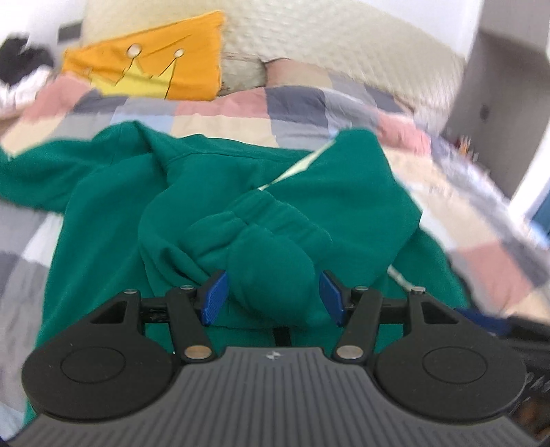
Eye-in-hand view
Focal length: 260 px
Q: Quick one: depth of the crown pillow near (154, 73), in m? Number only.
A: 0.672
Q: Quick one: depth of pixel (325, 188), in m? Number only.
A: 0.335
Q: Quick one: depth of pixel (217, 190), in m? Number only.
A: 0.342
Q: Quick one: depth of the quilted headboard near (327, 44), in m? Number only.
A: 0.875
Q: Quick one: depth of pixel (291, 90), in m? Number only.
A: 0.700
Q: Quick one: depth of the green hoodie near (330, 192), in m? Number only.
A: 0.336
